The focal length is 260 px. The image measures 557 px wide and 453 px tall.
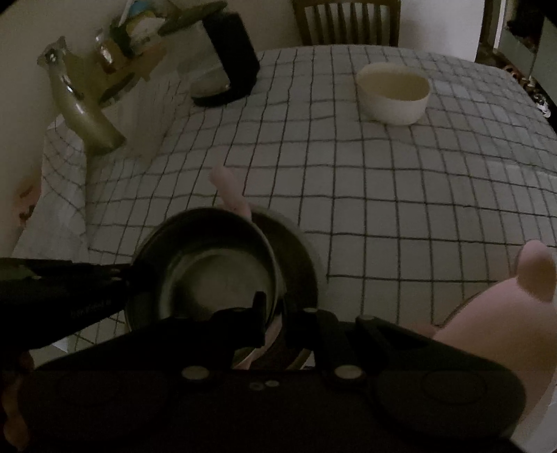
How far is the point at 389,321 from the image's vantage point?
227 mm

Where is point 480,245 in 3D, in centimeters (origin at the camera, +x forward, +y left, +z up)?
(22.9, -23.9, -0.9)

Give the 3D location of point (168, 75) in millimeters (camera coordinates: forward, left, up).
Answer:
(545, 277, 427)

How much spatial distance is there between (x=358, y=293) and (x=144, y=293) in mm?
197

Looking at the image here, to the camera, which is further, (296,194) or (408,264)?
(296,194)

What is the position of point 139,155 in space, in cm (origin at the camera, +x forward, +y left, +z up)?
(41.6, 24.8, 15.0)

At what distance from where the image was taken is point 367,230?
270mm

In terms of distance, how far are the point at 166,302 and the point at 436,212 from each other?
296mm

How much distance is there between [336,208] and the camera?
289 mm

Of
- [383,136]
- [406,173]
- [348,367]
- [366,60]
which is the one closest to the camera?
[348,367]

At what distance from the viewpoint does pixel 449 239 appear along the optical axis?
242 mm

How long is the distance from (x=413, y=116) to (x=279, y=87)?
24.0cm

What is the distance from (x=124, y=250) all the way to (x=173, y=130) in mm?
235

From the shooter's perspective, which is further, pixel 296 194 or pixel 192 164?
pixel 192 164

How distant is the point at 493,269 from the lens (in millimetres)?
214

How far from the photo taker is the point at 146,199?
1.197 feet

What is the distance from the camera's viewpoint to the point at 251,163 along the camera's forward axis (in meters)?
0.345

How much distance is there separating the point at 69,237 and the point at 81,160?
0.631ft

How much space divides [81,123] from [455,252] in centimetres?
65.9

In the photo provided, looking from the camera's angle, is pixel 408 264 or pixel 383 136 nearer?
pixel 408 264

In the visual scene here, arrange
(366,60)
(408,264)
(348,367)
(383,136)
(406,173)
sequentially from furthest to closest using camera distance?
(366,60) > (383,136) > (406,173) > (408,264) > (348,367)

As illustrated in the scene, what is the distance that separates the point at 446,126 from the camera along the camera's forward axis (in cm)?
30.3

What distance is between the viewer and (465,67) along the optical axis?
0.357 meters
